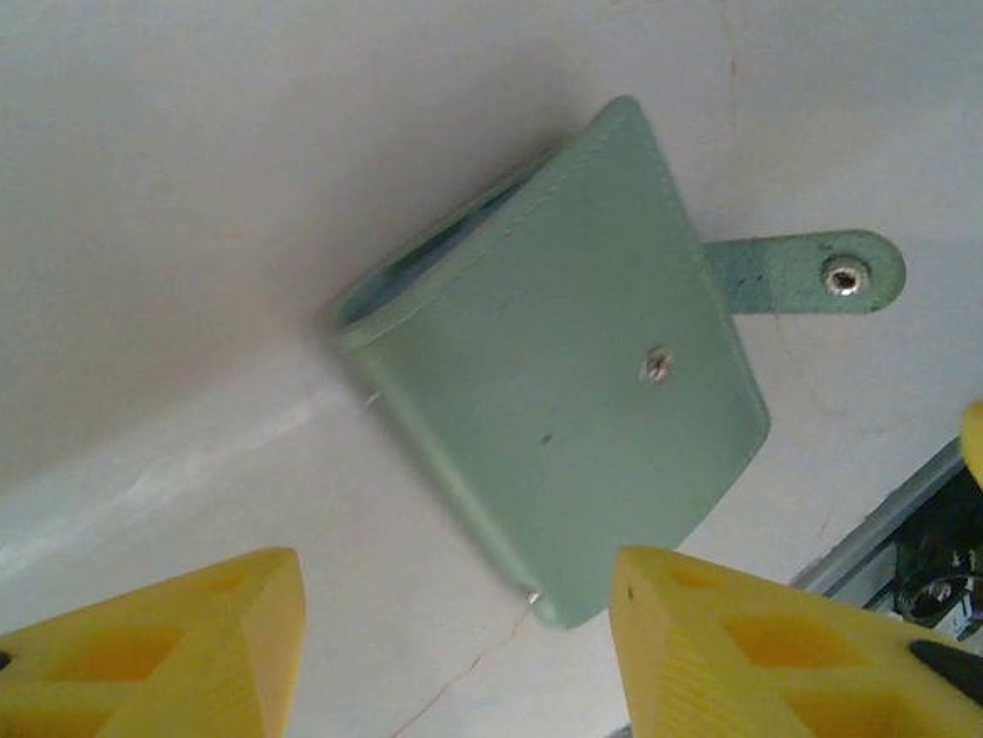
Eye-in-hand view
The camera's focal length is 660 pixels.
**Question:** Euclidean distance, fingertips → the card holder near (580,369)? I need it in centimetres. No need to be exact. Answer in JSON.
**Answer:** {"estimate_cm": 6}

